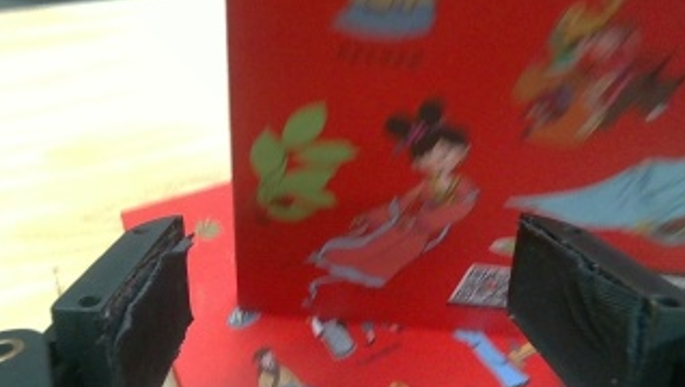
Of the surface at (401, 102) and the surface at (67, 340), the one farther from the camera is the surface at (401, 102).
The distance from the camera to the surface at (238, 108) is 11.2 centimeters.
Looking at the surface at (5, 269) and the surface at (248, 89), what sits nearer the lens is the surface at (248, 89).
The camera depth at the surface at (100, 349) is 6.1 centimeters.
